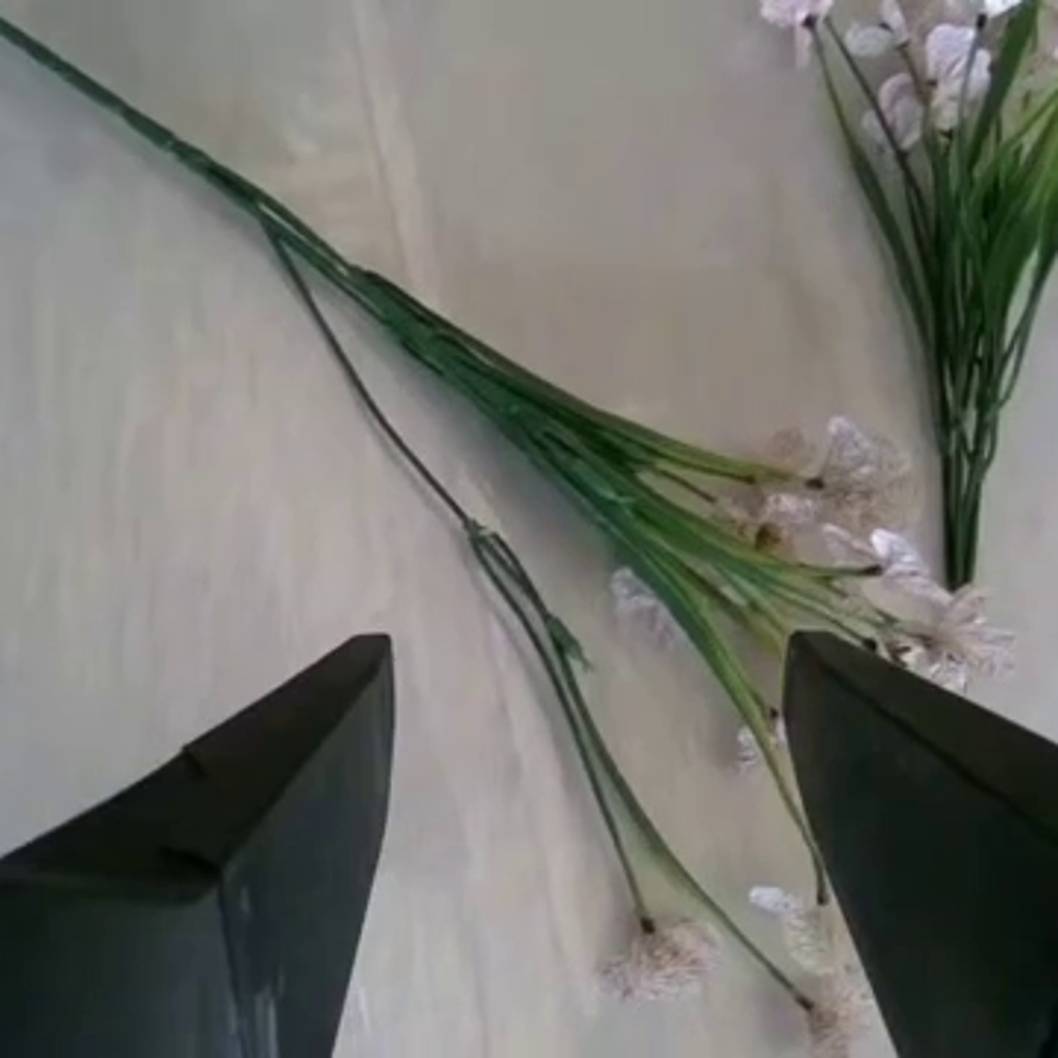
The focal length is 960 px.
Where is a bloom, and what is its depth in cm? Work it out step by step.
Position in the image: (668, 959)
Endpoints: (609, 962), (715, 962)
Size in pixels = 715 - 609 = 106 px
True size: about 2.9 cm
Distance = focal length * true size / size in pixels = 960 * 2.9 / 106 = 26.3 cm
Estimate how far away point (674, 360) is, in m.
0.30
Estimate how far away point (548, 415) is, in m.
0.27
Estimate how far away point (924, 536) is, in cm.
31.4
